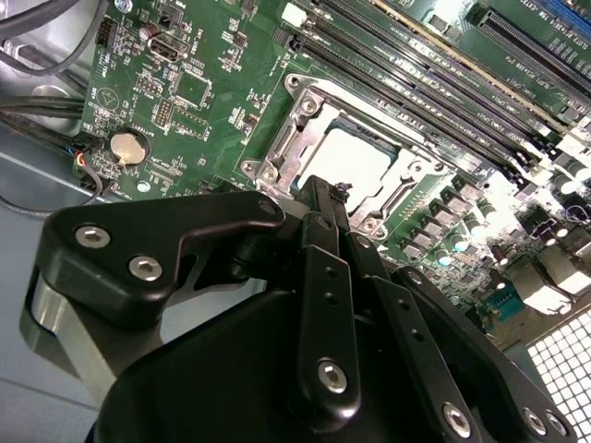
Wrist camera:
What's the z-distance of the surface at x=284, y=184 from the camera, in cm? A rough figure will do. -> Estimated at 21 centimetres.
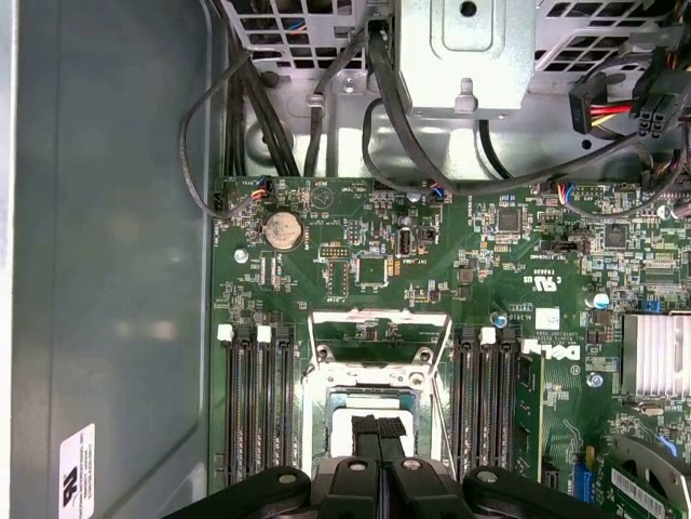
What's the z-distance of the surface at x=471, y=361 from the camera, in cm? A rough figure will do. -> Estimated at 23 centimetres.
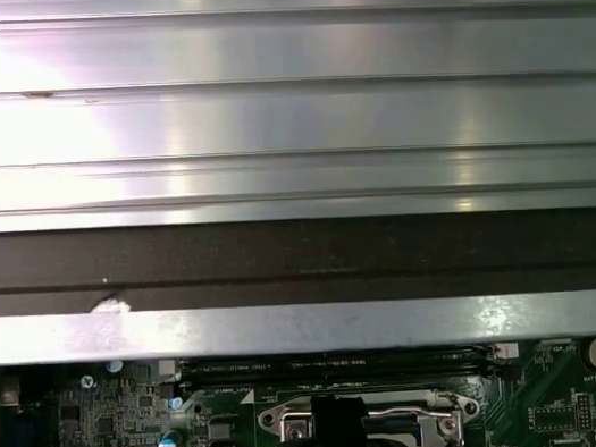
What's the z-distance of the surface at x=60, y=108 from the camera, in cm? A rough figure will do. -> Estimated at 25 centimetres.
